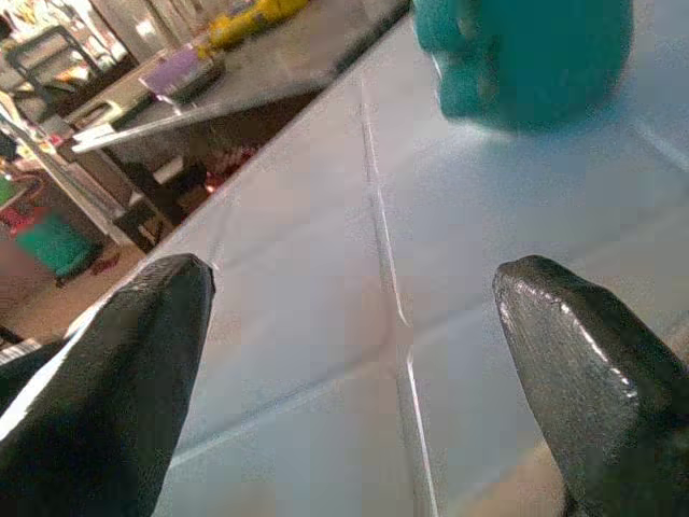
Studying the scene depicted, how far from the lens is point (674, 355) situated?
61 millimetres

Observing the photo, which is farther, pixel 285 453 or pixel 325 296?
pixel 325 296

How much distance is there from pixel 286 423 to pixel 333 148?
21.3 centimetres

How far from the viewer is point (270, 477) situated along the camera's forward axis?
136mm

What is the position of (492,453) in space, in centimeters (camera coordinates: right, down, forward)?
(3.8, 5.1, 10.8)

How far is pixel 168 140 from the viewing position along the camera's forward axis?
96.1 centimetres

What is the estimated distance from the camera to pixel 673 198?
0.14 metres

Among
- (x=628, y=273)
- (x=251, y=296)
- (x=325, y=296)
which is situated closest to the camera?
(x=628, y=273)

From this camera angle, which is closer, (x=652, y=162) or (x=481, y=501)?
(x=481, y=501)

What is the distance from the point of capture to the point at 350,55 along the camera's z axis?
0.52 meters

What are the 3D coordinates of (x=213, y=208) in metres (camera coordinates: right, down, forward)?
(-0.100, -0.035, 0.344)

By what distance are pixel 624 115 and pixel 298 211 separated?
16.9cm

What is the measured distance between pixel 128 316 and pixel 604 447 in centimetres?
7.6

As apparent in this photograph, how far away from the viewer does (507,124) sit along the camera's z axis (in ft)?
0.59

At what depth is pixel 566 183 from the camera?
6.52 inches

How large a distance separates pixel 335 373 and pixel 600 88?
145mm

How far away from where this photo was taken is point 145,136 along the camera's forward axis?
1019 mm
